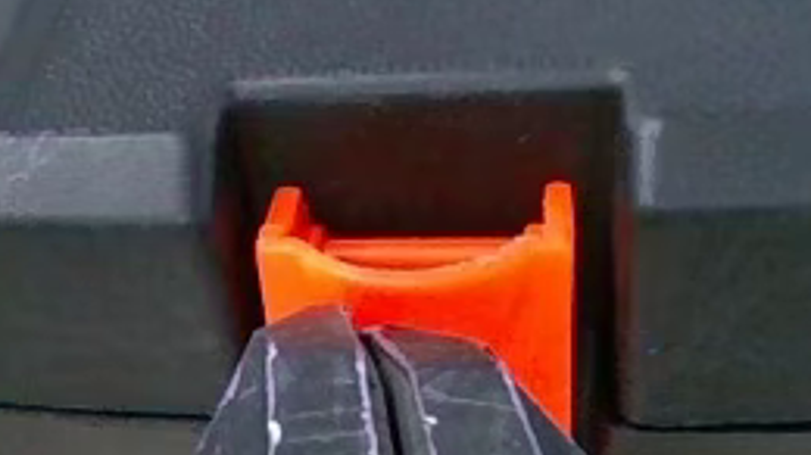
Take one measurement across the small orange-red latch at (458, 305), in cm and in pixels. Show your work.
Physical size: about 2.7 cm
Opposite edges: (263, 305), (575, 305)
Size in pixels = 575 - 263 = 312 px
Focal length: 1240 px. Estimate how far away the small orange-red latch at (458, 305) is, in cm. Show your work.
Distance from the camera = focal length * physical size / size in pixels = 1240 * 2.7 / 312 = 10.7 cm
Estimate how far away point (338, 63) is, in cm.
11.0
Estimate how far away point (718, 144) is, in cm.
9.8
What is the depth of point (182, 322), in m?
0.12
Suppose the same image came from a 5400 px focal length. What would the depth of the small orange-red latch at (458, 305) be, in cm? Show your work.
Distance from the camera = focal length * physical size / size in pixels = 5400 * 2.7 / 312 = 46.7 cm
